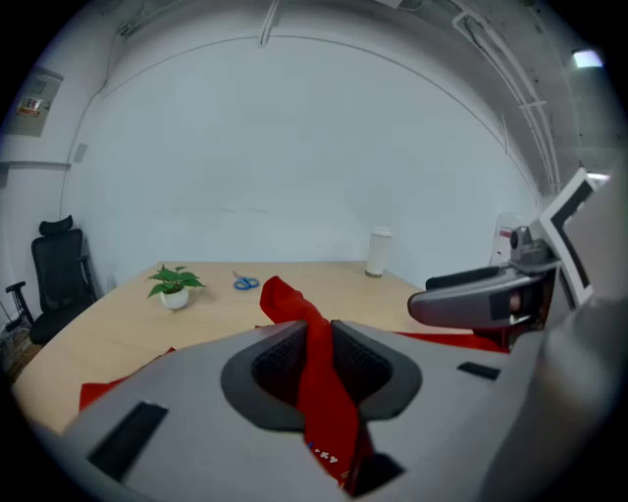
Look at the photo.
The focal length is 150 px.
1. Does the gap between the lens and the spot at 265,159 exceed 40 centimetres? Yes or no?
yes
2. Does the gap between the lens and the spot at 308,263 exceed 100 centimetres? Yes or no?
no
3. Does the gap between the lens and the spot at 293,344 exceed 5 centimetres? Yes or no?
yes
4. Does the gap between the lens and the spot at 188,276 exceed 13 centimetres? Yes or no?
yes
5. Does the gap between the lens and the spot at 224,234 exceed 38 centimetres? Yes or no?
yes
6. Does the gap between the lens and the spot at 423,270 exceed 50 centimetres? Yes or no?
yes
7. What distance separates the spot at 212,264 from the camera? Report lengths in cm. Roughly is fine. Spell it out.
fifty-two centimetres
